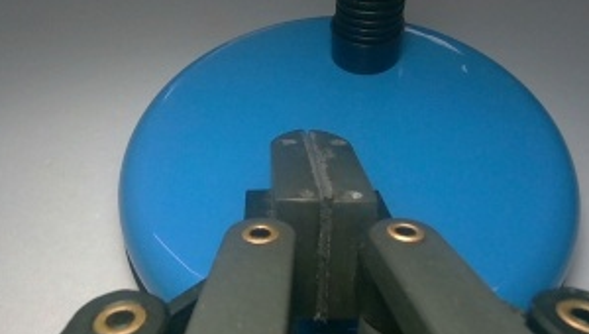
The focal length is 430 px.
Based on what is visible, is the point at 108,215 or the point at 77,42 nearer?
the point at 108,215

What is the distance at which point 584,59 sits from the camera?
191mm

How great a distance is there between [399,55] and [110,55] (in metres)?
0.140

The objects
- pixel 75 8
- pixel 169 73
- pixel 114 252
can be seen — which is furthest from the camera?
pixel 75 8

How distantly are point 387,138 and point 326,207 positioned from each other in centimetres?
5.9

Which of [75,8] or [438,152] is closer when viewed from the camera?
[438,152]

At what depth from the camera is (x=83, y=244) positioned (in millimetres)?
140

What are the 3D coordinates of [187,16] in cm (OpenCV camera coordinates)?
(-5.8, -8.1, 22.8)

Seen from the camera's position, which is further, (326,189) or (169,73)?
(169,73)

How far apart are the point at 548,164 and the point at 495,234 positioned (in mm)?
31

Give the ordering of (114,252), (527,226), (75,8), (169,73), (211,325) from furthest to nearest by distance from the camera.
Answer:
(75,8)
(169,73)
(114,252)
(527,226)
(211,325)

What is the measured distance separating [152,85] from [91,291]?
99mm

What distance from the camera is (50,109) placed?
18.4 centimetres

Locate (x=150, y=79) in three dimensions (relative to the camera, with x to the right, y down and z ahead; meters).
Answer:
(-0.067, -0.040, 0.195)

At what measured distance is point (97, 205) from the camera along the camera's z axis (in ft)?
0.491

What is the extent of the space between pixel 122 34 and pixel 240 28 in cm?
6.2

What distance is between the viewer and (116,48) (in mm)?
212

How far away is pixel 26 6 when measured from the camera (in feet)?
0.797

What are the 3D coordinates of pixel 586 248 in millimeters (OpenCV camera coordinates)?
(89, 25, 133)

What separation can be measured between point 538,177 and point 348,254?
0.073m

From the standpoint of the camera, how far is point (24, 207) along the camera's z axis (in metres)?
0.150

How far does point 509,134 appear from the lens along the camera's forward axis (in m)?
0.132

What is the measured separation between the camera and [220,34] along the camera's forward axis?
0.706 ft
